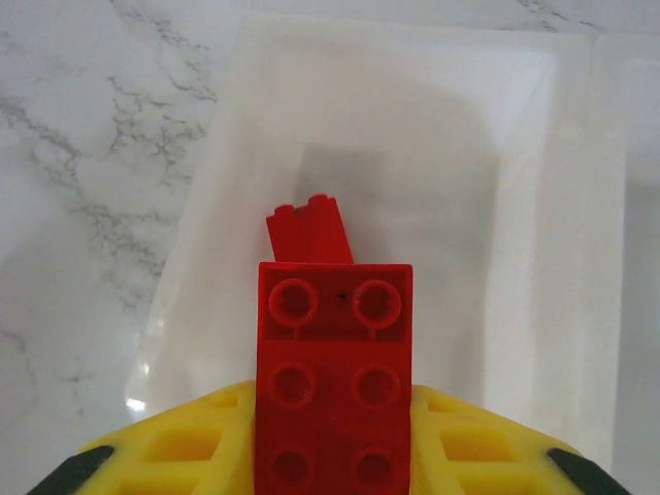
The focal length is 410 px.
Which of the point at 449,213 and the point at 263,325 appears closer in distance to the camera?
the point at 263,325

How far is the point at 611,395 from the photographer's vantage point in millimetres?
101

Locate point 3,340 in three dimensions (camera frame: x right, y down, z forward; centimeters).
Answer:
(-17.5, 4.8, 21.6)

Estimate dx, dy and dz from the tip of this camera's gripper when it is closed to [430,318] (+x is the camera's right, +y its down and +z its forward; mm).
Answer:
(46, -5, 95)

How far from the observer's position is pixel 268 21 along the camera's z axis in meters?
0.148

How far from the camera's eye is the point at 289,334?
3.21 inches

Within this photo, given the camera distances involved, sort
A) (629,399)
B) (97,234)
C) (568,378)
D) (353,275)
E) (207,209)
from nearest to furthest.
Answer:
1. (353,275)
2. (568,378)
3. (207,209)
4. (629,399)
5. (97,234)

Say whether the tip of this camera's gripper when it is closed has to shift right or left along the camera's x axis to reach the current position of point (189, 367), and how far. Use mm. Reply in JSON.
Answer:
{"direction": "left", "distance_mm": 47}

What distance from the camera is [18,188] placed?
0.788 feet

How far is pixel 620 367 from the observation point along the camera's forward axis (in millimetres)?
171

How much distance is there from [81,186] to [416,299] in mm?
199

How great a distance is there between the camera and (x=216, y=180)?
13.5 cm

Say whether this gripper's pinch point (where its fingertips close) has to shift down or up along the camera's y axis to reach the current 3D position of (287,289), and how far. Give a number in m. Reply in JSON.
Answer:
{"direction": "up", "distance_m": 0.028}

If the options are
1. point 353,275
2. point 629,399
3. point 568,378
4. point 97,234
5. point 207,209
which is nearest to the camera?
point 353,275

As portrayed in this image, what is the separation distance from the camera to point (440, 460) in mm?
61

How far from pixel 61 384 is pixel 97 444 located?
176mm

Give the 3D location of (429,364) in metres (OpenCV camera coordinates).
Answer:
(0.045, 0.051, 0.183)

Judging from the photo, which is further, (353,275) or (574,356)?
(574,356)

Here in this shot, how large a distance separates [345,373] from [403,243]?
127mm

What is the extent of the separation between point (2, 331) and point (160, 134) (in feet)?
0.450

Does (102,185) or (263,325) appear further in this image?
(102,185)

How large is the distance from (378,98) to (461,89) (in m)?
0.032

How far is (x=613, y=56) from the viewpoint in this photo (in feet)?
0.409

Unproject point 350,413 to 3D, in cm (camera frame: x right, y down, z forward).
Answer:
(0.4, 3.1, 7.8)

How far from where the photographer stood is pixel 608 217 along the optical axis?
11.2 cm

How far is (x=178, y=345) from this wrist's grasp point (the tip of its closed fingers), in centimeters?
5.6

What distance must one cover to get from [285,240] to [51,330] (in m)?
0.143
